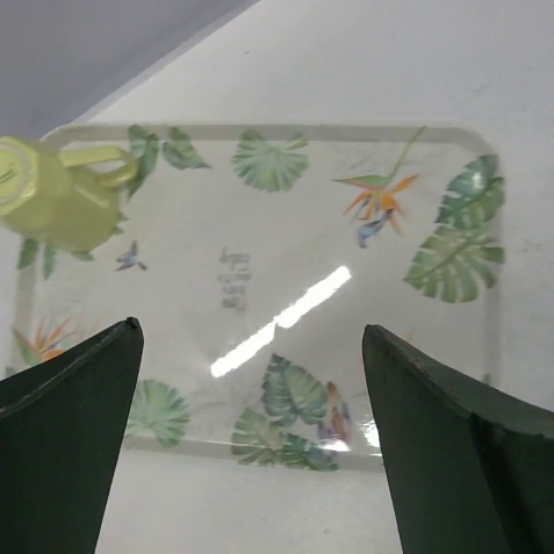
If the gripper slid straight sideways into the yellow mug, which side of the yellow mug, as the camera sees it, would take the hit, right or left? right
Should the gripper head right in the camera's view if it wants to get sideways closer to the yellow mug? no
